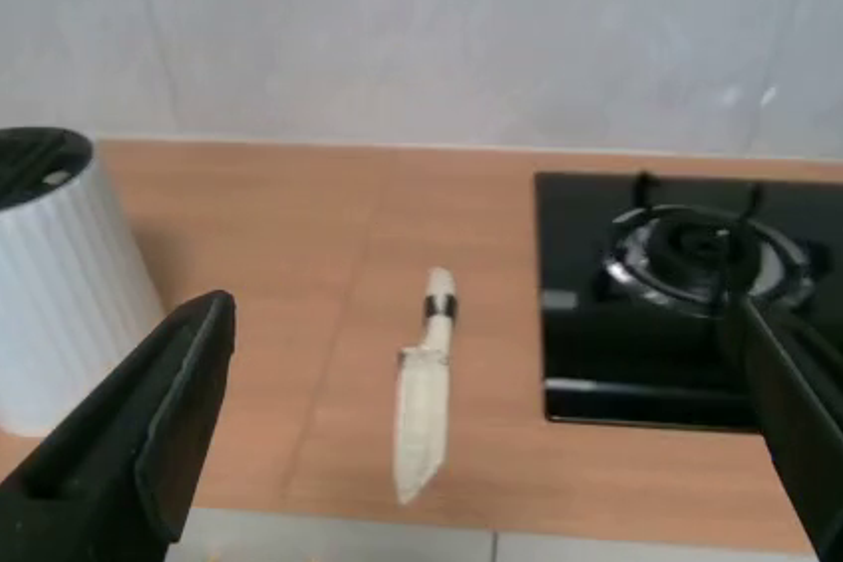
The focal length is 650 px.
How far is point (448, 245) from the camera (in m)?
0.717
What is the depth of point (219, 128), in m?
0.929
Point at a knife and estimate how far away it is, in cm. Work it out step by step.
Position in the image: (424, 390)
Endpoints: (396, 384), (447, 387)
Apparent size = sqrt((447 - 396)^2 + (387 - 384)^2) = 51 px
True size ≈ 4.4 cm
Depth = focal length * true size / apparent size = 650 * 4.4 / 51 = 56.1 cm
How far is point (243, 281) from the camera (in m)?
0.664
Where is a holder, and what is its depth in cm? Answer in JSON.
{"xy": [26, 267], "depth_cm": 41.6}
